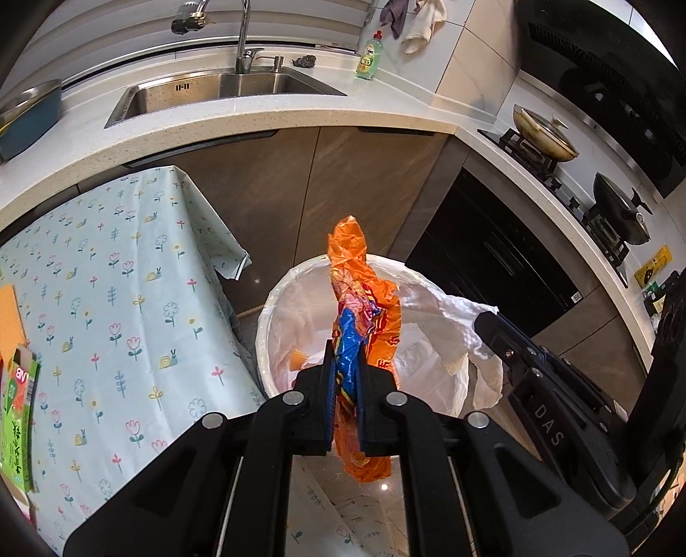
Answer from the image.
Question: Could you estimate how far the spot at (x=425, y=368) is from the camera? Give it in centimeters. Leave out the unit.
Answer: 34.8

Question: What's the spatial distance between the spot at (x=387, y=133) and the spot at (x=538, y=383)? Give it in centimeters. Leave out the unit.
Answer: 67.2

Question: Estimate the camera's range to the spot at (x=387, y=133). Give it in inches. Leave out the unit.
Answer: 23.8

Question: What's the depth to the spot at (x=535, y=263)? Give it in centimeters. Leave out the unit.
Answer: 66.8

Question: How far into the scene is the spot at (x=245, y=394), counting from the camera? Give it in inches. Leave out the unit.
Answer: 7.6

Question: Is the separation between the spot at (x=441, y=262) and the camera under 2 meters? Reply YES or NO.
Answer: YES

